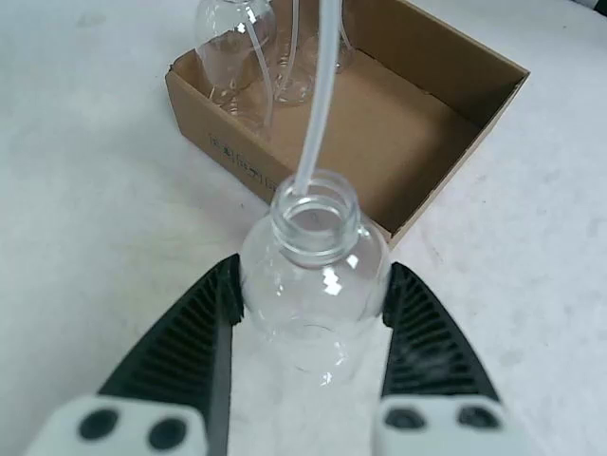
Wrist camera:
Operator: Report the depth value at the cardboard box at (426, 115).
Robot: 12.9 inches
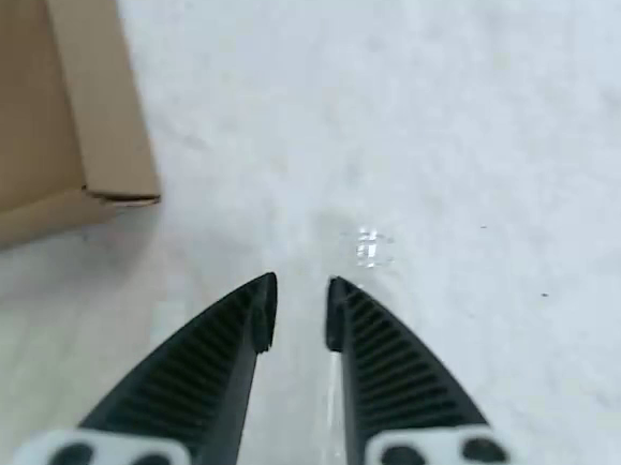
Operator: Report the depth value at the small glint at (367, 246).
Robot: 7.7 inches
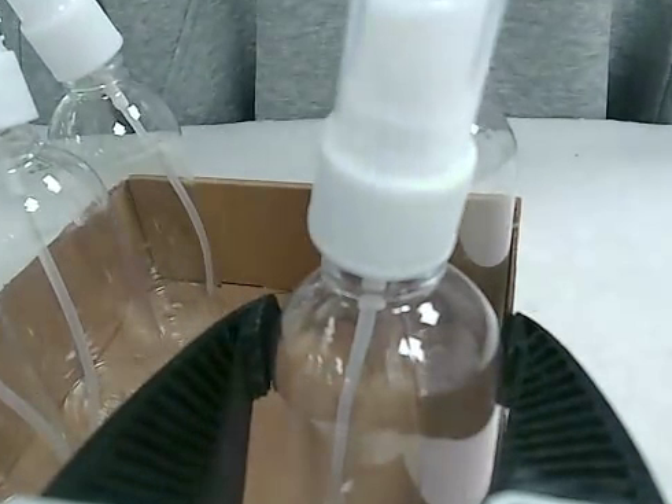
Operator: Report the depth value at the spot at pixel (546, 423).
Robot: 3.7 inches
